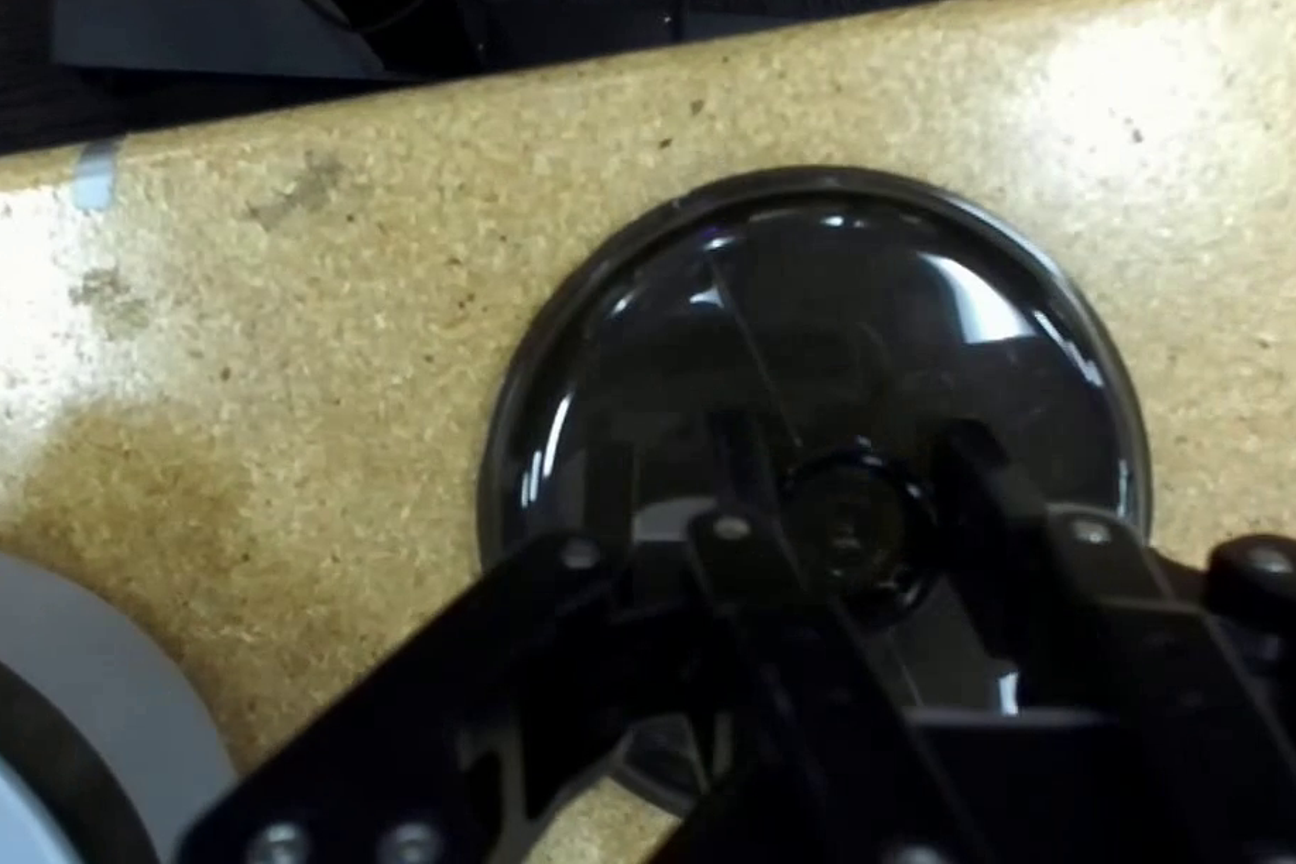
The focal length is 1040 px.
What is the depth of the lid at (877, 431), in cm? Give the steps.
Physical span ≈ 11.9 cm
Opposite edges: (537, 317), (1149, 522)
Apparent span = √((1149 - 537)² + (522 - 317)²) = 645 px
Distance = focal length · physical span / apparent span = 1040 · 11.9 / 645 = 19.2 cm
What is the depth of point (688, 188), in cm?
19.3
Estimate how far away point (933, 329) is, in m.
0.185
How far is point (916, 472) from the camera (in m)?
0.187
